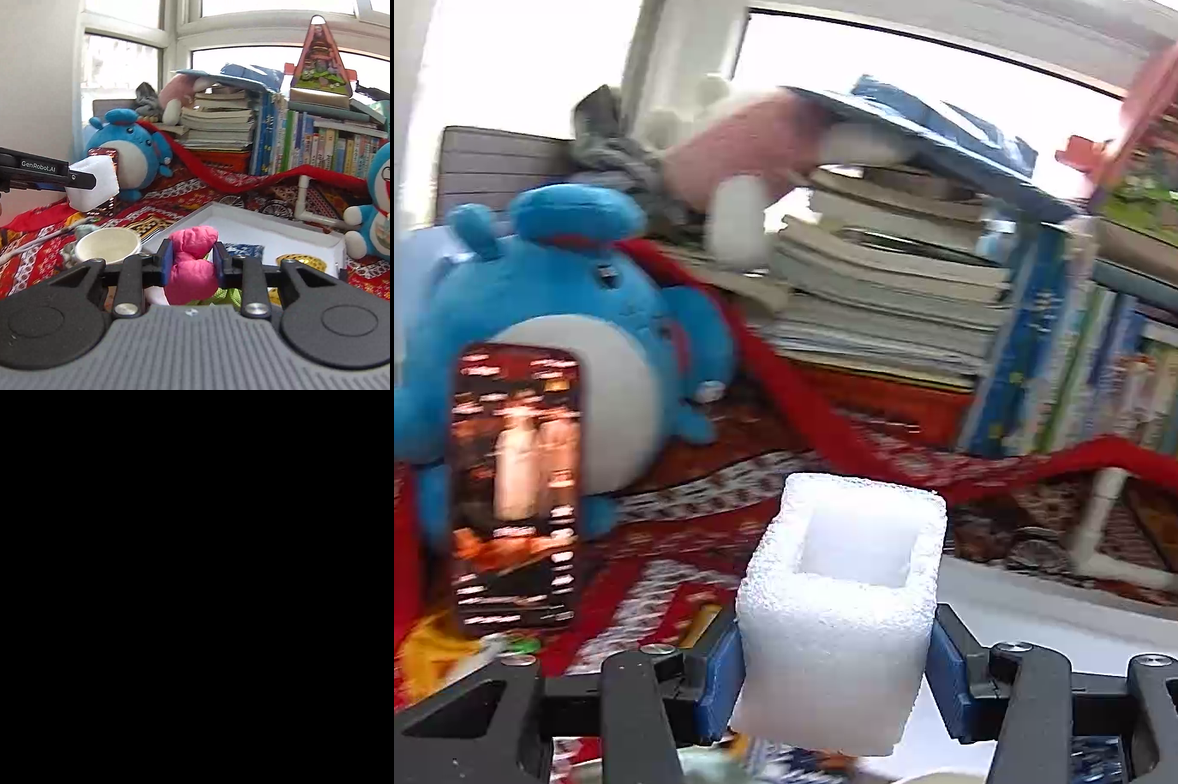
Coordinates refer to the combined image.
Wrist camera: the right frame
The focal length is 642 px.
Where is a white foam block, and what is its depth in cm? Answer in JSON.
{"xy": [839, 601], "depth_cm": 13.1}
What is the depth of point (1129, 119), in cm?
55.1
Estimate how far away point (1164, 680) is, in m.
0.09
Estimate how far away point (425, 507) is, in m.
0.33
